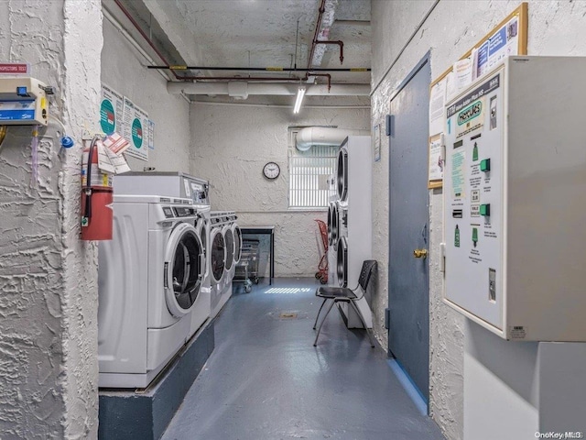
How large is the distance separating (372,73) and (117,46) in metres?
2.57

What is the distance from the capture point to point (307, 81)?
4508 millimetres

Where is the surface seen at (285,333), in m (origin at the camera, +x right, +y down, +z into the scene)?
(-0.08, 1.10, 3.28)

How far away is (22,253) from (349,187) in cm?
258

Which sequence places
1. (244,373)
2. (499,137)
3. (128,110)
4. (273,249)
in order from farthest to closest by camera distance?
1. (273,249)
2. (128,110)
3. (244,373)
4. (499,137)

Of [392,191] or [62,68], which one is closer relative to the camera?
[62,68]

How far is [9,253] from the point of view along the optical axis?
1325 mm

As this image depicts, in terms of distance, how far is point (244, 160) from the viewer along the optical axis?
5.94 metres

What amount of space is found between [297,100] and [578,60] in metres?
4.15

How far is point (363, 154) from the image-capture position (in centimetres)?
331

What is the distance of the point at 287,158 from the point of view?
19.7 feet

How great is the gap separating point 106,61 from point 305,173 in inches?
140

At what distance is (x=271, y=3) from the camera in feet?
11.6

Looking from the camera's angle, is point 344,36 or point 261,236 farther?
point 261,236

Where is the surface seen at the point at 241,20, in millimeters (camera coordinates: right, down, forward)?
(-596, -2295, 3904)

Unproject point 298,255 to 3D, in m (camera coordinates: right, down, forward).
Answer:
(0.09, 0.63, 6.02)

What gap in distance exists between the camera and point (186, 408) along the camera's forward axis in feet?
6.64

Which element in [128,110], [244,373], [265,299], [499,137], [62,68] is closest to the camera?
[499,137]

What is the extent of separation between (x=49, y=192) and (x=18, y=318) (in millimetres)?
508

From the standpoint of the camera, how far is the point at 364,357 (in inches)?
109

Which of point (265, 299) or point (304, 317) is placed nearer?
point (304, 317)

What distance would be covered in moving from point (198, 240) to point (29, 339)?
1.10m

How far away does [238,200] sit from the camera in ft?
19.5
